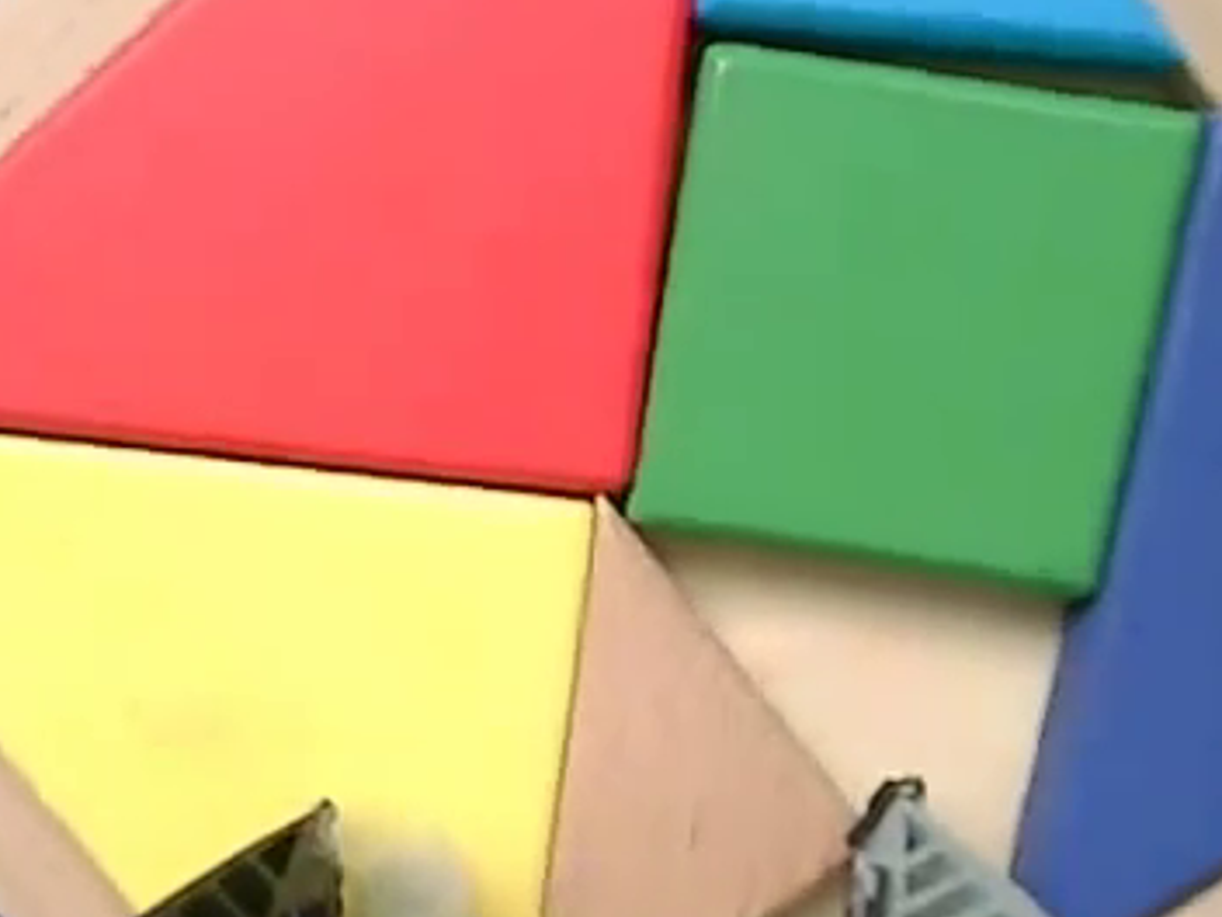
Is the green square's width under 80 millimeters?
Yes
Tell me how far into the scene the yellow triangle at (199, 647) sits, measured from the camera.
That's 127 millimeters.
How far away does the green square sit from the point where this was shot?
Maybe 117 millimeters.
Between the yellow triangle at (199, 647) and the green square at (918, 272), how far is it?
approx 62 millimeters
